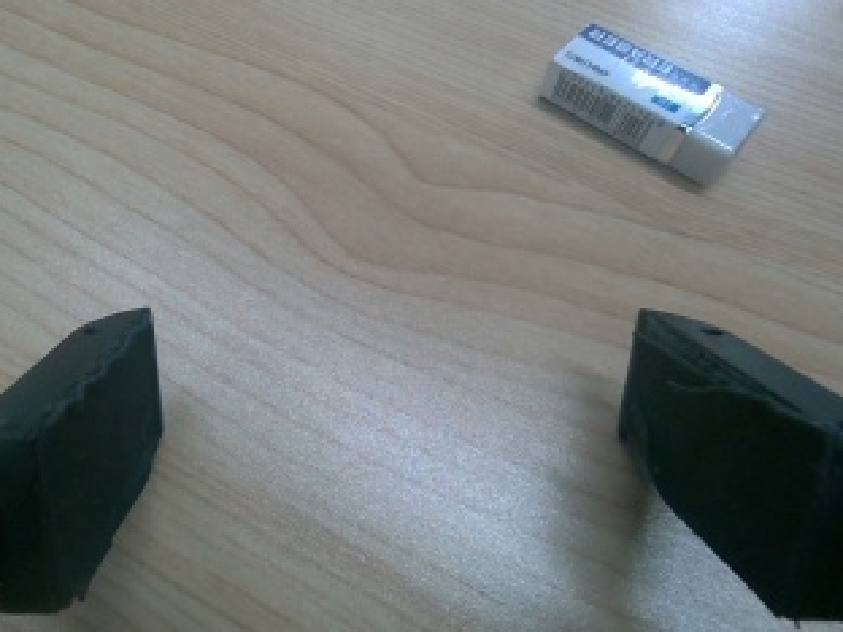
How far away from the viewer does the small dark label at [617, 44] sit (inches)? That's 5.2 inches.
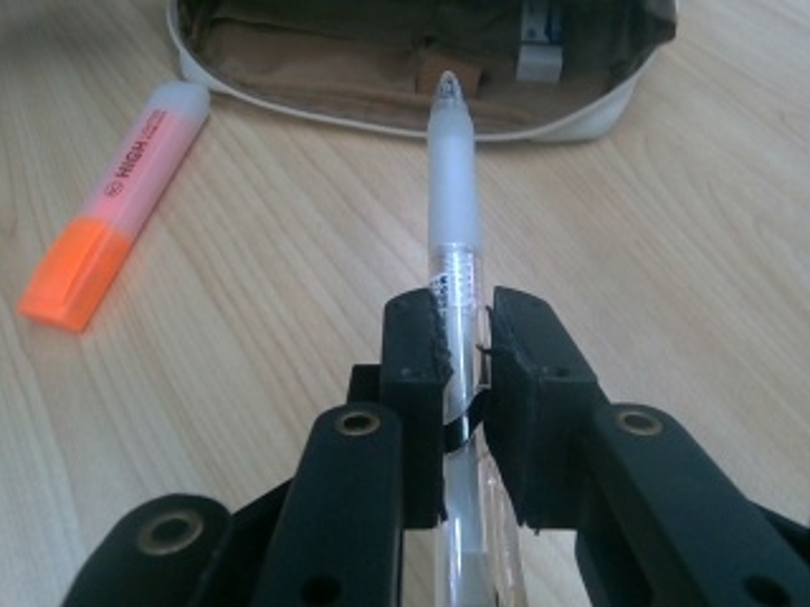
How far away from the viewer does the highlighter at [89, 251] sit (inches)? That's 8.0 inches.
